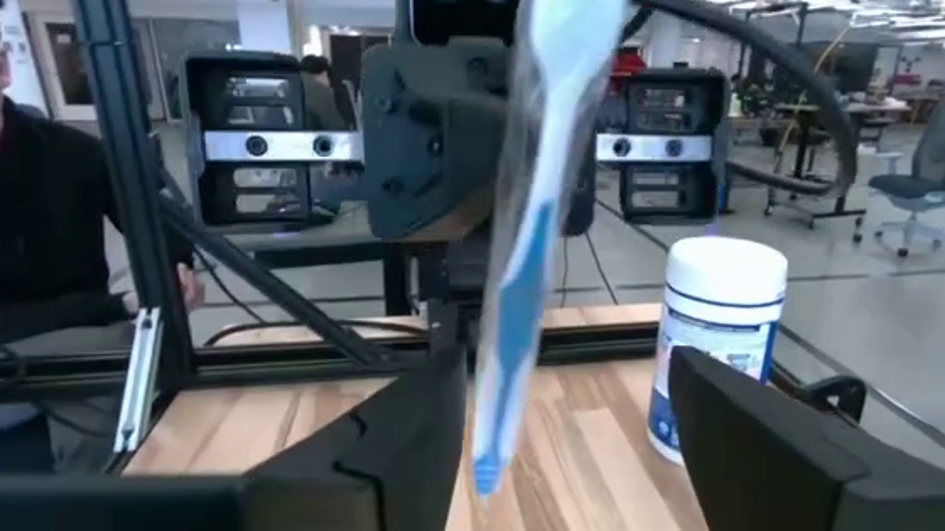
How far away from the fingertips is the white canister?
40.9 centimetres
